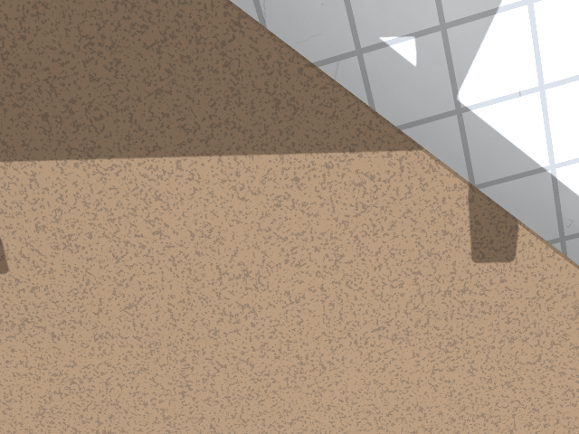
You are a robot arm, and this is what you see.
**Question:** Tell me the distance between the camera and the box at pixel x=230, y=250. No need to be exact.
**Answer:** 12 centimeters.

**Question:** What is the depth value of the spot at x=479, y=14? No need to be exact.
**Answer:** 14 centimeters.

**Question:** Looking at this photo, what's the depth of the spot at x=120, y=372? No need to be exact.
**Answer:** 13 centimeters.

